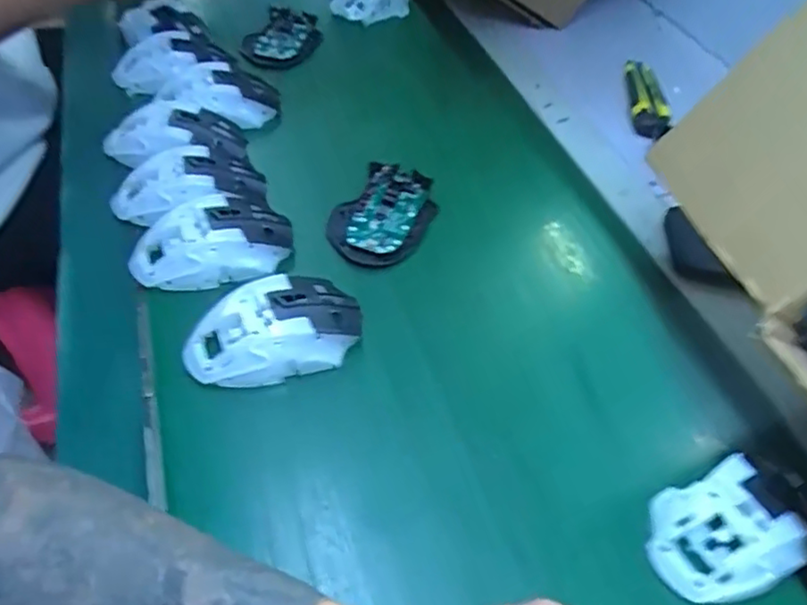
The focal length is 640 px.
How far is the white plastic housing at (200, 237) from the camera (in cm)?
47.3
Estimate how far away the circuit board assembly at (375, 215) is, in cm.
53.3
